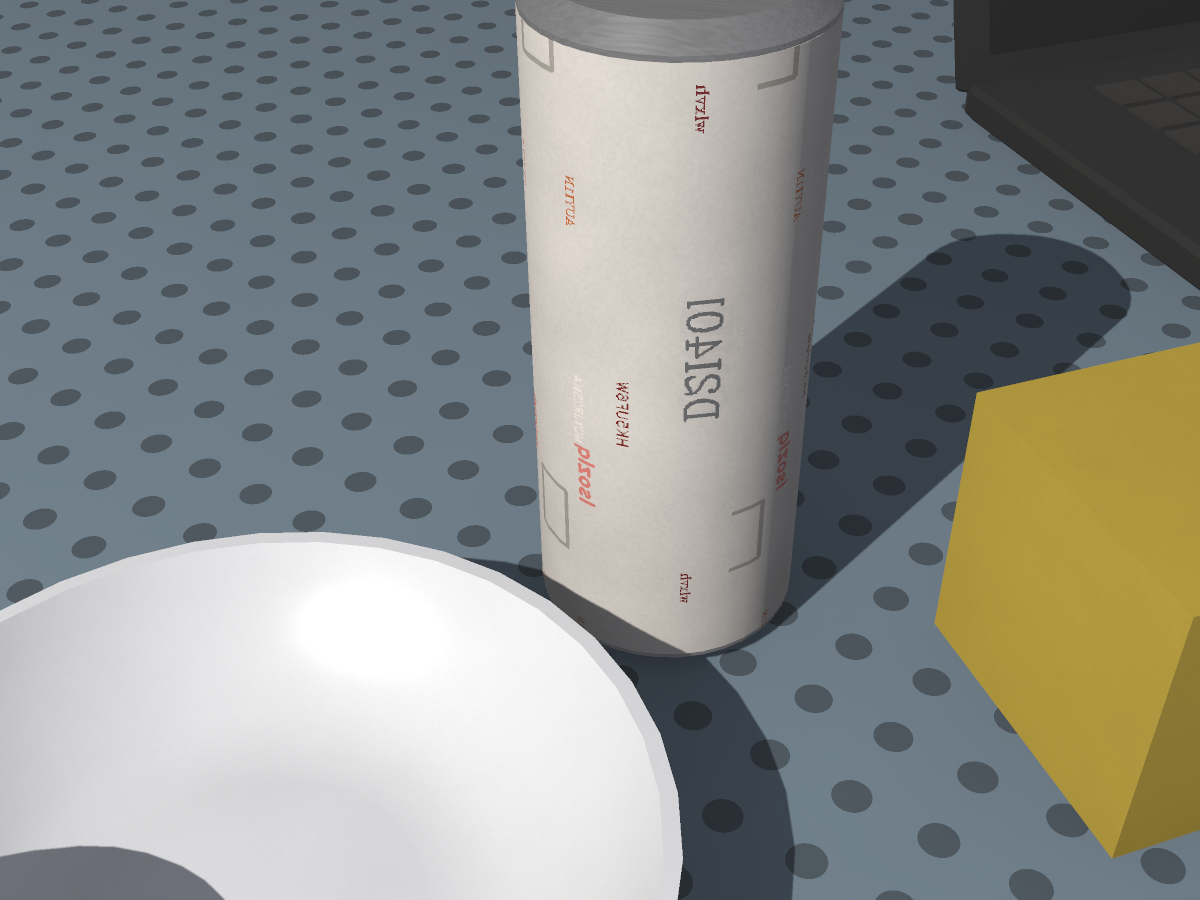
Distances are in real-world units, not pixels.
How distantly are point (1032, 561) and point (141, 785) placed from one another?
168mm

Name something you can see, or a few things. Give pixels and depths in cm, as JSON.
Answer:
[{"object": "can", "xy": [673, 302], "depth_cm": 23.6}]

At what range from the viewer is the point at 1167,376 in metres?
0.266

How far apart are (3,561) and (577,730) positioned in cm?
14.7

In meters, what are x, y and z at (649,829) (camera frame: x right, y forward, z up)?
(0.008, 0.227, -0.060)

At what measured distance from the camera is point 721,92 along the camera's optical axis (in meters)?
0.214

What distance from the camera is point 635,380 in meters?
0.246

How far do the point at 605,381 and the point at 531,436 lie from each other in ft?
0.345

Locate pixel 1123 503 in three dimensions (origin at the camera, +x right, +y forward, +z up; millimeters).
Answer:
(87, 237, -9)

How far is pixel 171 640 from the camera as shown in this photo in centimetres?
27.5

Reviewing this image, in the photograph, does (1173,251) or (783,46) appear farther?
(1173,251)

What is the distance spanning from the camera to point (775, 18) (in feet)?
0.701

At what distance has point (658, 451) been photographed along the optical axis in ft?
0.836

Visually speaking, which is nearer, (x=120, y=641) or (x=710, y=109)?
(x=710, y=109)

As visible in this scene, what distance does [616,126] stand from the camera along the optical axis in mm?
219

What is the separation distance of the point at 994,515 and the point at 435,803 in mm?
116

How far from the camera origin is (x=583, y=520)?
27.3 centimetres

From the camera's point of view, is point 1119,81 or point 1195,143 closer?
point 1195,143
